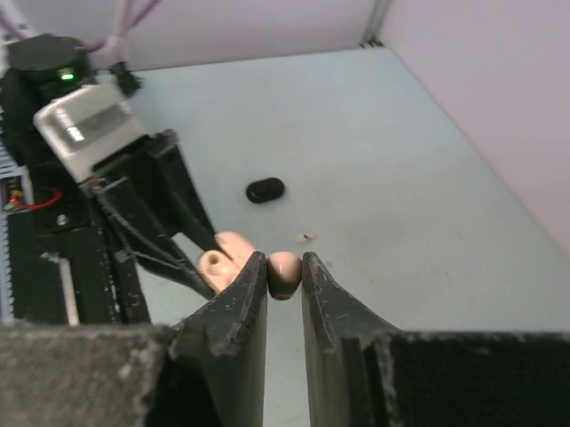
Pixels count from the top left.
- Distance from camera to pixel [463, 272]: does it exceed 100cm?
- no
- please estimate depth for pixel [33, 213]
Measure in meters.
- roughly 0.540m
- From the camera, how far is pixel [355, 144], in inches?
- roughly 29.1in
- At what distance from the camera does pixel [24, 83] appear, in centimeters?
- roughly 27.1cm
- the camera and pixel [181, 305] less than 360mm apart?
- no
